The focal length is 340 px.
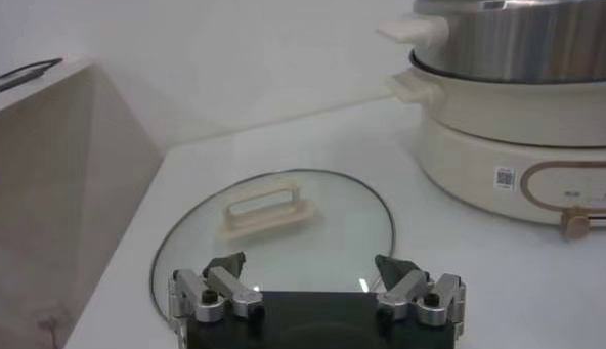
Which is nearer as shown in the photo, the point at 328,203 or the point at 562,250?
the point at 562,250

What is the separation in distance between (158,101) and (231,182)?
26.8cm

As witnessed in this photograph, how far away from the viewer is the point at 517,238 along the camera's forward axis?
1.068ft

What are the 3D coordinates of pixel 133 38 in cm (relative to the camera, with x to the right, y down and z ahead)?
(-30.1, -24.2, 59.2)

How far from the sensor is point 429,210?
1.264 feet

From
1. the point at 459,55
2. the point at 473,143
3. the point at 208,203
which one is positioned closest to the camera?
the point at 459,55

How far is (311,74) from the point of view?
654 millimetres

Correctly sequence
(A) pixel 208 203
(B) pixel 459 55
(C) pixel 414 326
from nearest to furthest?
(C) pixel 414 326, (B) pixel 459 55, (A) pixel 208 203

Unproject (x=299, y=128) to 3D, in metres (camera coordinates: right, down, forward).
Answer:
(-0.007, -0.088, 0.644)

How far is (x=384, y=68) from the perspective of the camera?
661 millimetres

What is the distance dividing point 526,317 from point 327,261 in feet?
0.574

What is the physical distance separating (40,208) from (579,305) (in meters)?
0.936

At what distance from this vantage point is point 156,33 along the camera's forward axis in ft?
1.942

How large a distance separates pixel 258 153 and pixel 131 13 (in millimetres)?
323

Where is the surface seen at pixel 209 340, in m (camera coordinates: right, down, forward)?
(-0.036, 0.064, 0.128)

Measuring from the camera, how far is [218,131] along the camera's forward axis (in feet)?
2.273

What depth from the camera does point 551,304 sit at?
0.871 ft

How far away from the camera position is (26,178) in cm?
70.0

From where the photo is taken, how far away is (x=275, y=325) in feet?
0.453

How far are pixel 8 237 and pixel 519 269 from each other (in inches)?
39.43

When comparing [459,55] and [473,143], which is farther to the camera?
[473,143]

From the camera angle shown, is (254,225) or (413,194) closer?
(254,225)

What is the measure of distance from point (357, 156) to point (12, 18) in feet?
2.039
